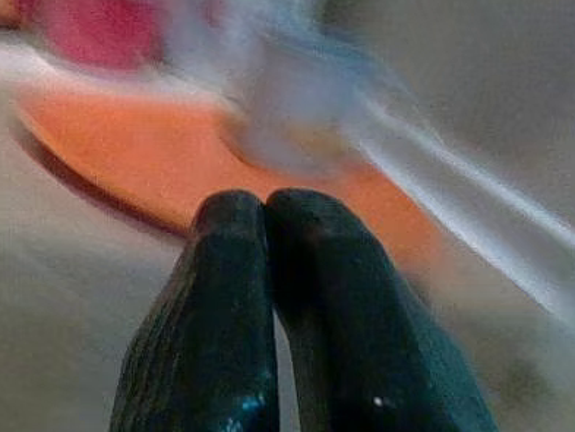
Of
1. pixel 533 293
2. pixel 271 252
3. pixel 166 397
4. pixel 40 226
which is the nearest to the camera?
pixel 166 397

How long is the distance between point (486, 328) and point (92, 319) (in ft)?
0.563

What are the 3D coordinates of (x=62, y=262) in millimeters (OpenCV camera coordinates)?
(-80, 17, 207)

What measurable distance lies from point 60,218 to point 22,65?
0.213 m

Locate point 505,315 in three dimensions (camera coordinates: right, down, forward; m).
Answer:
(0.096, 0.043, 0.279)

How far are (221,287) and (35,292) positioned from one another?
0.538ft

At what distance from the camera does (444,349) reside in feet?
0.222

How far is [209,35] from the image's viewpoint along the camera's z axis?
52.3 centimetres

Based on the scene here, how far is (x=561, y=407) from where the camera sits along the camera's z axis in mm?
322

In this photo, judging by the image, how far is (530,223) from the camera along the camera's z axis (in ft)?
1.084

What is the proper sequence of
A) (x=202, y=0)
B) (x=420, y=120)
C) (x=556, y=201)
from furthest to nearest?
(x=202, y=0) → (x=420, y=120) → (x=556, y=201)

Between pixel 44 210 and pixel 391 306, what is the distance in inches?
6.69

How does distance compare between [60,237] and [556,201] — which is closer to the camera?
[60,237]

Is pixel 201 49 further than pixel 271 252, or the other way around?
pixel 201 49

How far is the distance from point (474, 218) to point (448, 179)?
4.7cm

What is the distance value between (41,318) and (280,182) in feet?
0.456

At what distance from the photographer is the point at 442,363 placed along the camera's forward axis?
65mm

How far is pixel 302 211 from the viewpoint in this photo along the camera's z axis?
0.291ft

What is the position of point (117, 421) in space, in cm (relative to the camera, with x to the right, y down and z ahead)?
(-1.8, 2.1, 6.3)

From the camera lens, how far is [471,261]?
0.292 m

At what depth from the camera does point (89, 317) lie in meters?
0.221

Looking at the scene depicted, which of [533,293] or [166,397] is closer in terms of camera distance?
[166,397]

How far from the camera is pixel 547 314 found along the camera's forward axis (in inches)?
11.27
